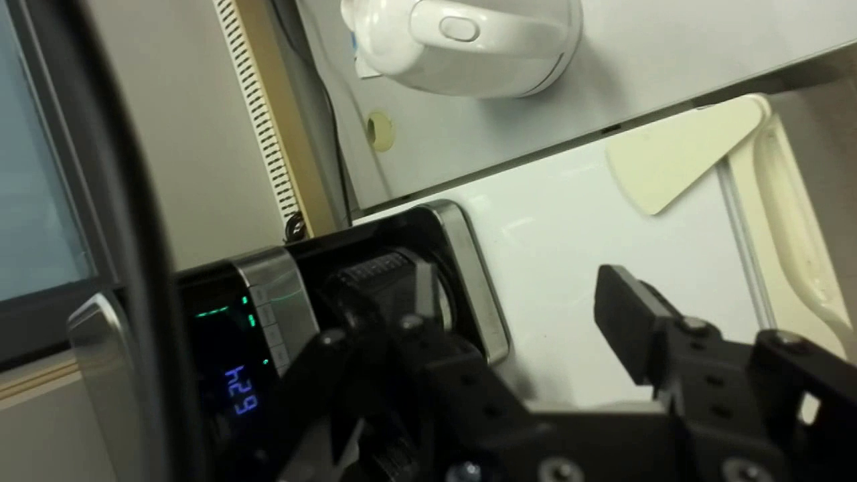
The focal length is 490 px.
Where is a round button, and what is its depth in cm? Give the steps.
Pixel: (459, 29)
Opposite edges: (440, 26), (479, 31)
Apparent span = sqrt((479 - 440)^2 + (31 - 26)^2) = 39 px
True span ≈ 3.1 cm
Distance = focal length * true span / apparent span = 490 * 3.1 / 39 = 38.9 cm
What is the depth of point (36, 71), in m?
0.643
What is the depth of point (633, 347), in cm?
13.9
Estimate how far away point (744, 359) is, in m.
0.119
